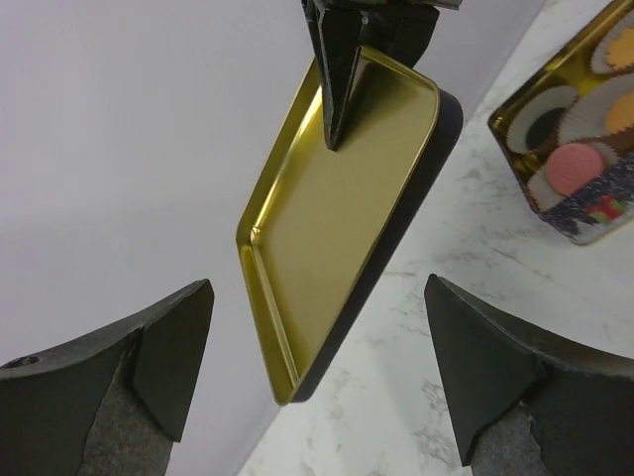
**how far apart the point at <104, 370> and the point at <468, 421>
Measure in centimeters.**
around 9.3 centimeters

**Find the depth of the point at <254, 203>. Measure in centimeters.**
around 32.3 centimeters

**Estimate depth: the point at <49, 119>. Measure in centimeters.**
around 44.3 centimeters

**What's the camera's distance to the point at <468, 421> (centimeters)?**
around 10.7 centimeters

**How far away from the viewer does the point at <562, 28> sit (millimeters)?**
around 469 millimeters

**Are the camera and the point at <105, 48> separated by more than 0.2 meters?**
yes

